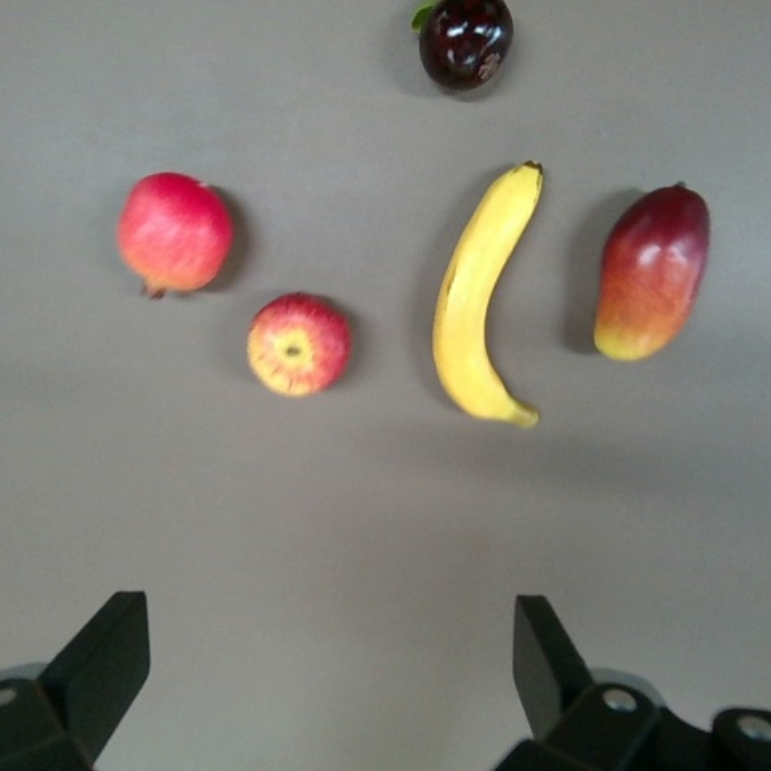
The axial distance from the jaws to the apple @ [297, 341] is 267 millimeters.
Counting only the direction the gripper points, the banana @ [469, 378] is ahead of the jaw tips by 293 millimeters.
To point straight at the banana, the robot's hand shifts in its camera picture up.
The left/right displacement of the apple @ [297, 341] relative to the tool tip is 39 millimeters to the left.
